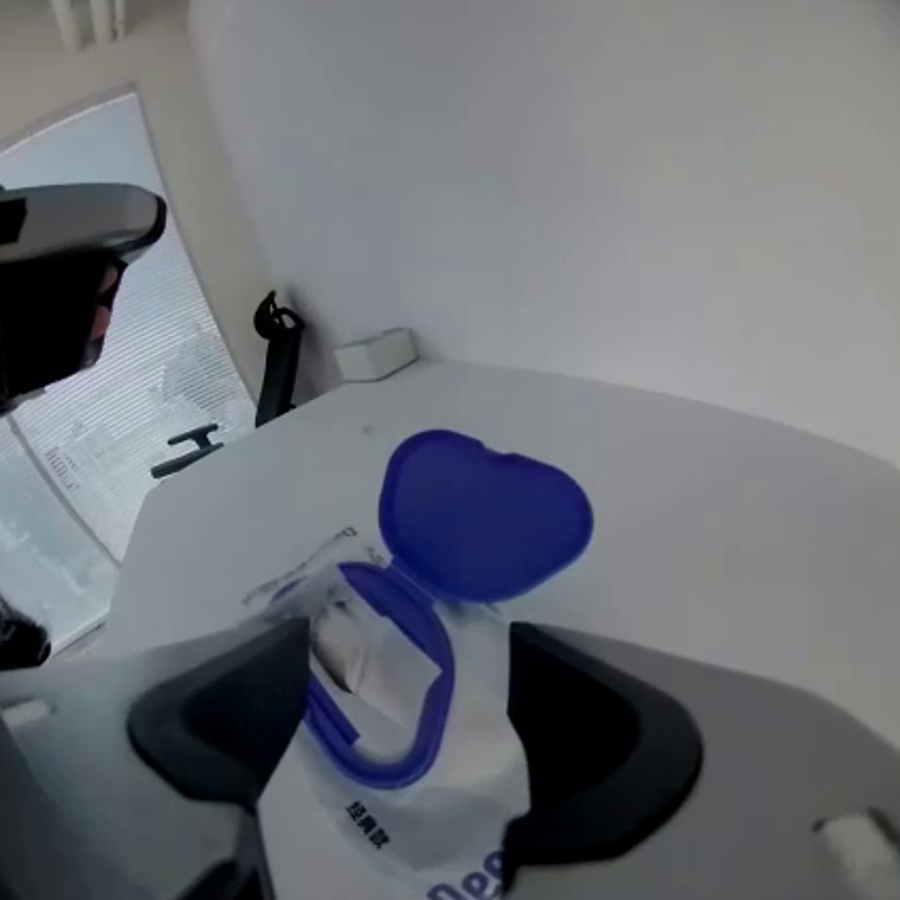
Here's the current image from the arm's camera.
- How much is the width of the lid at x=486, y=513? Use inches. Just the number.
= 2.7
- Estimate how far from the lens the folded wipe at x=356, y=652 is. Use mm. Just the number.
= 124
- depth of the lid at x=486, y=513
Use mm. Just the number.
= 141
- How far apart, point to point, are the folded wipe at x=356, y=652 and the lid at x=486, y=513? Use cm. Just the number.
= 8.3
